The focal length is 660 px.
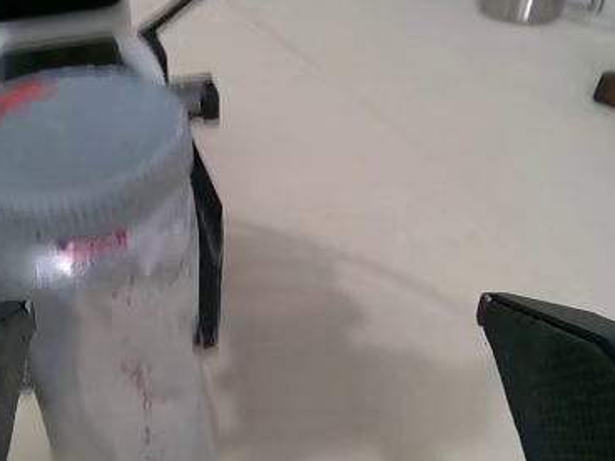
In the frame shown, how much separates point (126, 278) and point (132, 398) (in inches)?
1.13

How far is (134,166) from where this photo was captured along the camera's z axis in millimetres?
112

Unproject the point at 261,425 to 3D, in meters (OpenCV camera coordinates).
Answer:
(-0.022, 0.092, 0.309)

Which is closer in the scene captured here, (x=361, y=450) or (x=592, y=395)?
(x=592, y=395)

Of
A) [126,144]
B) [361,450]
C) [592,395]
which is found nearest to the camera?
[592,395]

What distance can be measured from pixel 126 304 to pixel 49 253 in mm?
18

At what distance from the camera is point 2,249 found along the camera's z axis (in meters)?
0.109

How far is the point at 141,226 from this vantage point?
0.115 metres

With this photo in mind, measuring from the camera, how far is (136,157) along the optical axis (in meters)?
0.114

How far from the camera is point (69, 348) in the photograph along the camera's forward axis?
120 millimetres

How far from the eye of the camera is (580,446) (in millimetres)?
82

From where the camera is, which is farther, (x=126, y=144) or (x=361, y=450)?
(x=361, y=450)

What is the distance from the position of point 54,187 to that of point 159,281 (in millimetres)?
27

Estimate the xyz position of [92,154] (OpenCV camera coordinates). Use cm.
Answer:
(-3.8, -1.4, 11.5)

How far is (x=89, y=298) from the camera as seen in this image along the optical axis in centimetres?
11.4

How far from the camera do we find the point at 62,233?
0.108 meters

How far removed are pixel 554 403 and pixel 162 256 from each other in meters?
0.068

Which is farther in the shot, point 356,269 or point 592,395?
point 356,269

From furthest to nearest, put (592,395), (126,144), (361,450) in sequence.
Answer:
1. (361,450)
2. (126,144)
3. (592,395)

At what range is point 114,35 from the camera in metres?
0.195

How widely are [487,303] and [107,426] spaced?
0.253 feet

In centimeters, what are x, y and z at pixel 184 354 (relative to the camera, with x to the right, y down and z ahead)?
(-2.5, 2.6, 13.5)

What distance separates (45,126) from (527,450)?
0.100 metres
